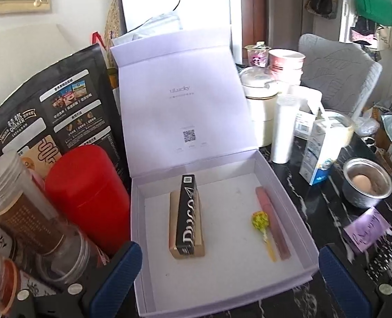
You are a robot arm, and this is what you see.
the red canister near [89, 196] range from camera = 0.231 m.
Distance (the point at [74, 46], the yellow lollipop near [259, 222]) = 0.696 m.
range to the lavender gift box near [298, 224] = 0.248 m.
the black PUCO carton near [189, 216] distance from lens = 0.263 m.
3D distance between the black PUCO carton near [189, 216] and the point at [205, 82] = 0.240 m.
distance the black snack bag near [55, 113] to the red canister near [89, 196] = 0.151 m.
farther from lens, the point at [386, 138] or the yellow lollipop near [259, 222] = The point at [386, 138].
